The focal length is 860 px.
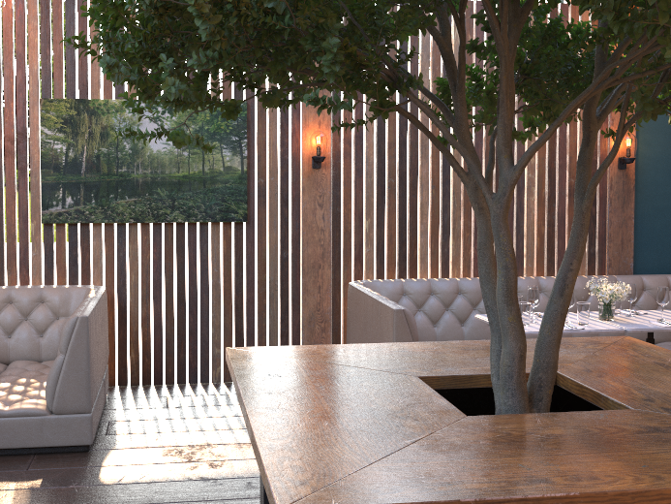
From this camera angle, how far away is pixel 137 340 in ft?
23.0

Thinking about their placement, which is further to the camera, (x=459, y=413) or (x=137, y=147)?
(x=137, y=147)

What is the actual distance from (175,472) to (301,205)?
2857mm

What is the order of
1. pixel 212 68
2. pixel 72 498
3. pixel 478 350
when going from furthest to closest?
pixel 72 498 → pixel 478 350 → pixel 212 68

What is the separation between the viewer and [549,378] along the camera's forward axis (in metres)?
2.79

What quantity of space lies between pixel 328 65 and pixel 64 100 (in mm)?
4866

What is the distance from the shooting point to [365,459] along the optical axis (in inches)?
83.1

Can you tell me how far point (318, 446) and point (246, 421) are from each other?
39 centimetres

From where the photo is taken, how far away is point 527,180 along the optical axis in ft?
24.8

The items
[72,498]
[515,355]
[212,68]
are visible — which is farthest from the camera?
[72,498]

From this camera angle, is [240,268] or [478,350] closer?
[478,350]

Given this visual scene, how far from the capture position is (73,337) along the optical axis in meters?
5.22

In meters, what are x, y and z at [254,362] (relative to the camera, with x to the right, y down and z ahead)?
(-0.31, 0.42, 3.22)

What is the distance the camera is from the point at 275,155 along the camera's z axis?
7109mm

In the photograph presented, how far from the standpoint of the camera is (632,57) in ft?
7.41

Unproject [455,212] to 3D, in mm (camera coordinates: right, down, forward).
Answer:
(1035, -341, 7444)

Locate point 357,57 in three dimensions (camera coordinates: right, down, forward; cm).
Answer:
(7, -58, 257)

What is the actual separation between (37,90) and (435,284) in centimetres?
362

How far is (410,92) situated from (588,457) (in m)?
1.16

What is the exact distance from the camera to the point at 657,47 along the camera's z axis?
7.53 feet

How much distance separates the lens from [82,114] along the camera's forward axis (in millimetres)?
6725

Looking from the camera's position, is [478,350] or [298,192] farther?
[298,192]

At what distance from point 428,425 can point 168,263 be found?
4900 millimetres
